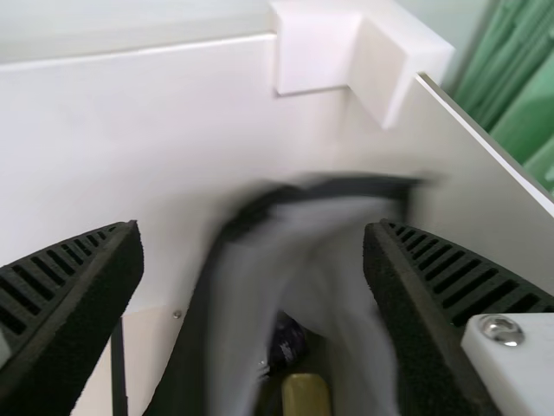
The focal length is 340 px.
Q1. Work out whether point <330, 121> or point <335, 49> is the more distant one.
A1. point <330, 121>

